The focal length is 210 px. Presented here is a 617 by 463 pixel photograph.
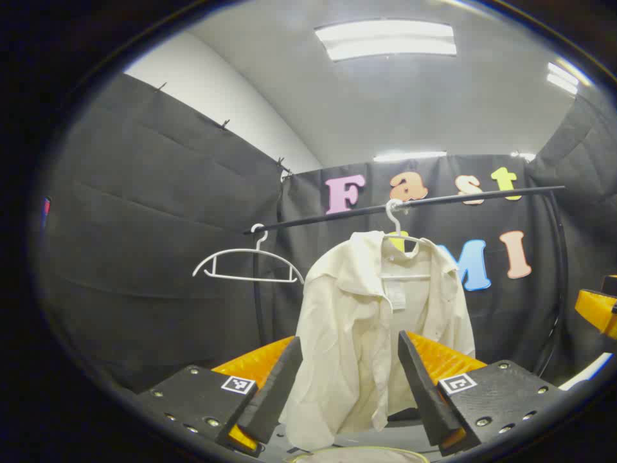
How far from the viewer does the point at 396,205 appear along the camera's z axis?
1.568 feet

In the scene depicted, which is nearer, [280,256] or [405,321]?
[405,321]

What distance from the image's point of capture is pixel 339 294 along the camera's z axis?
0.393 m

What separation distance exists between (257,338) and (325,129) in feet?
10.452

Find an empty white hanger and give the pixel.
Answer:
(245, 263)

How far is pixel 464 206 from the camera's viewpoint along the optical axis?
3.172 ft

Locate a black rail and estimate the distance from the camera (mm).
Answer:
(412, 203), 466 mm

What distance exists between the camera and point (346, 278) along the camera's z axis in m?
0.394

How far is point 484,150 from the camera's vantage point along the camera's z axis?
2.000m

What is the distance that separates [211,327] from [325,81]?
2.996 m

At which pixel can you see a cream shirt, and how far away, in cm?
(361, 321), 36.0 cm

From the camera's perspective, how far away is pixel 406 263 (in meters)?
0.463

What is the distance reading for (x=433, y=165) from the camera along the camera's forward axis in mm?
1193

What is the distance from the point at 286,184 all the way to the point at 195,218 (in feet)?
3.024

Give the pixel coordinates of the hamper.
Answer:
[361, 454]

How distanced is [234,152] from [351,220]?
989mm

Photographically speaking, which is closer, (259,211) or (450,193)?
(450,193)

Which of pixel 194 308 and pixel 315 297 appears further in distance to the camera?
pixel 194 308

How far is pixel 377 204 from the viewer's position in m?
1.278

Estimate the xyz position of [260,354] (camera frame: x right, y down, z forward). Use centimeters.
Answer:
(-3.8, 9.4, 11.6)

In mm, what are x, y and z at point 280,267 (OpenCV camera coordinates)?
(-178, 252, 1250)
